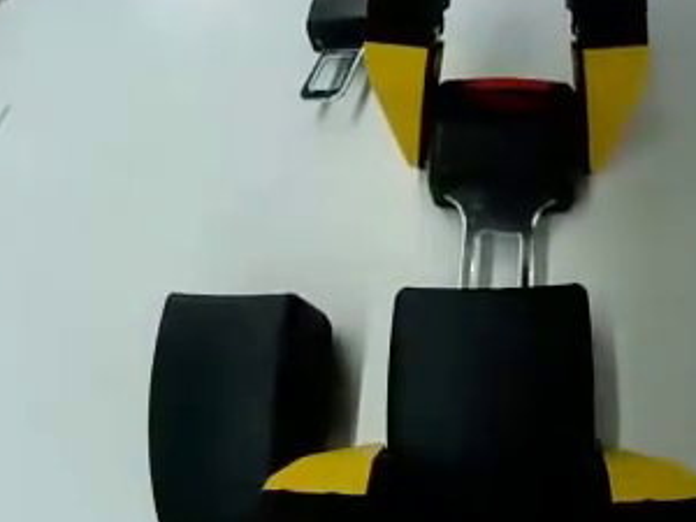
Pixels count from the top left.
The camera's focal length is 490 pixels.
Range to pixel (x=435, y=307) (millimeters)? Answer: That's 116 millimetres.
Pixel (x=177, y=40) or pixel (x=316, y=196), which one's closer? Answer: That's pixel (x=316, y=196).
When you look at this picture and think about how far things are from the camera, which would you say is nearer, pixel (x=200, y=460) or pixel (x=121, y=77)? Answer: Pixel (x=200, y=460) is in front.
Could you estimate how far pixel (x=363, y=339) is from the camera (millimeters)? Answer: It's 157 millimetres away.
please estimate depth for pixel (x=576, y=212)
Answer in millimeters. Answer: Approximately 153 millimetres.
How far do you reckon pixel (x=200, y=460) is from pixel (x=121, y=77) (millimeters)? Answer: approx 258 millimetres
